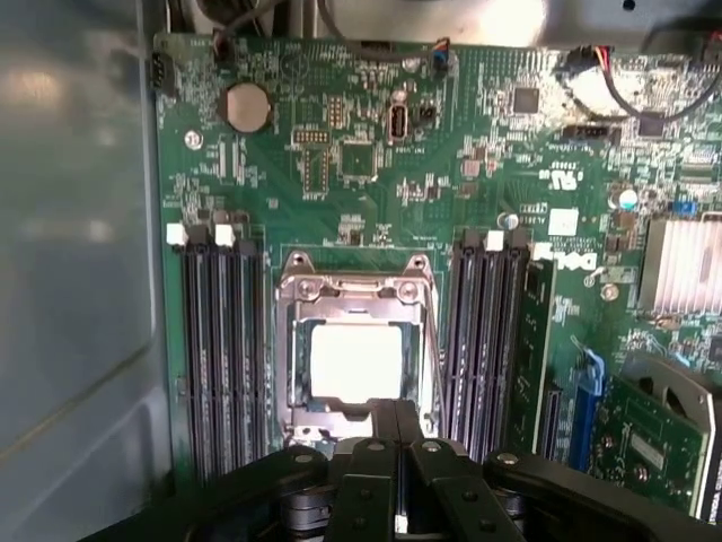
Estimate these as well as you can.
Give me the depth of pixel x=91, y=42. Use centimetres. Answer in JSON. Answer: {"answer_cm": 15.0}
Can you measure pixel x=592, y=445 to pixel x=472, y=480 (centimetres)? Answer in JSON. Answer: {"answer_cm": 16.0}
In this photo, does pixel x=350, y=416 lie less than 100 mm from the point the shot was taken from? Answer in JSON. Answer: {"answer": false}
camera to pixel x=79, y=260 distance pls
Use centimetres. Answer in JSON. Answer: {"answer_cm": 14.7}
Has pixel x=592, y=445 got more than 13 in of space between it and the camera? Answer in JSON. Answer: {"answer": false}
